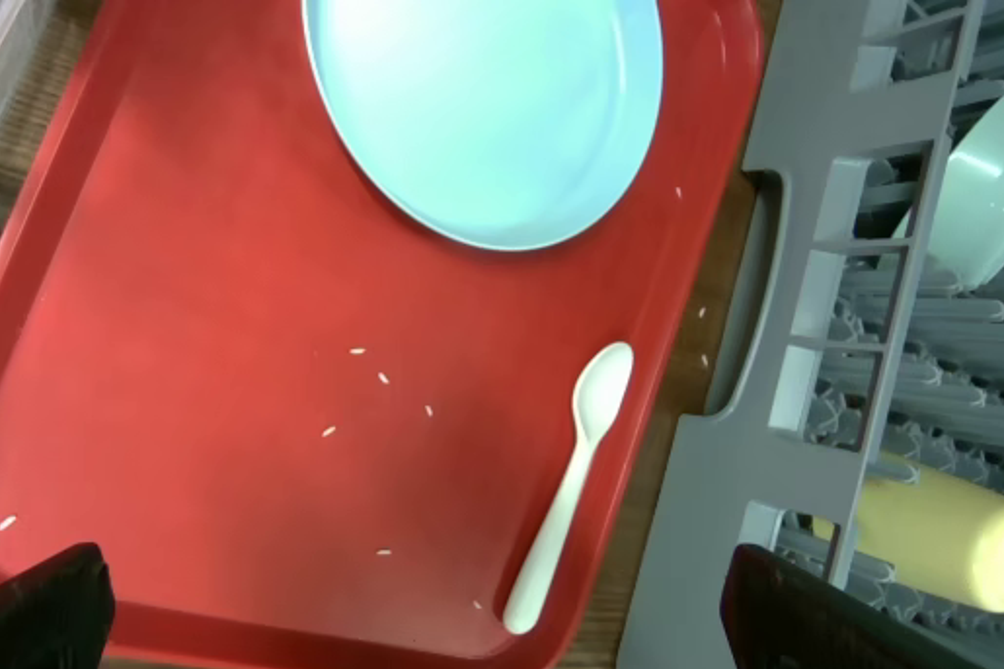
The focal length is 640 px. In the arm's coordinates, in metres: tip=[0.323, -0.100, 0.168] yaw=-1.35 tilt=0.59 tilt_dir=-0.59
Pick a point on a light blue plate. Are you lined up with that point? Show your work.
Light blue plate: at (492, 94)
Where the gripper would land: (225, 410)
Offset right in the image: about 0.120 m
Offset up in the image: about 0.143 m
Image right, in the arm's axes = (cos(yaw), sin(yaw)) = (cos(-1.35), sin(-1.35)) = (0.219, -0.976)
Image up, in the arm's axes = (-sin(yaw), cos(yaw)) = (0.976, 0.219)
Move = offset right * image right + offset up * image up = 0.120 * (0.219, -0.976) + 0.143 * (0.976, 0.219) = (0.166, -0.086) m
New position = tip + move = (0.323, -0.100) + (0.166, -0.086) = (0.489, -0.186) m
Length of the move = sqrt(0.166^2 + (-0.086)^2) = 0.187 m
Lined up (within 0.02 m)? 0.187 >= 0.02, so no
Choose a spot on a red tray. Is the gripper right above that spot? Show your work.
Red tray: at (211, 262)
Where the gripper would land: (225, 410)
Offset right in the image: about -0.006 m
Offset up in the image: about 0.059 m
Image right, in the arm's axes = (cos(yaw), sin(yaw)) = (cos(-1.35), sin(-1.35)) = (0.219, -0.976)
Image up, in the arm's axes = (-sin(yaw), cos(yaw)) = (0.976, 0.219)
Move = offset right * image right + offset up * image up = -0.006 * (0.219, -0.976) + 0.059 * (0.976, 0.219) = (0.056, 0.019) m
New position = tip + move = (0.323, -0.100) + (0.056, 0.019) = (0.379, -0.081) m
Length of the move = sqrt(0.056^2 + 0.019^2) = 0.059 m
Lined up (within 0.02 m)? 0.059 >= 0.02, so no
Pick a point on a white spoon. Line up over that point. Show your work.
White spoon: at (605, 377)
Where the gripper would land: (225, 410)
Offset right in the image: about 0.190 m
Offset up in the image: about 0.008 m
Image right, in the arm's axes = (cos(yaw), sin(yaw)) = (cos(-1.35), sin(-1.35)) = (0.219, -0.976)
Image up, in the arm's axes = (-sin(yaw), cos(yaw)) = (0.976, 0.219)
Move = offset right * image right + offset up * image up = 0.190 * (0.219, -0.976) + 0.008 * (0.976, 0.219) = (0.049, -0.184) m
New position = tip + move = (0.323, -0.100) + (0.049, -0.184) = (0.372, -0.284) m
Length of the move = sqrt(0.049^2 + (-0.184)^2) = 0.190 m
Lined up to begin with (within 0.02 m)? 0.190 >= 0.02, so no
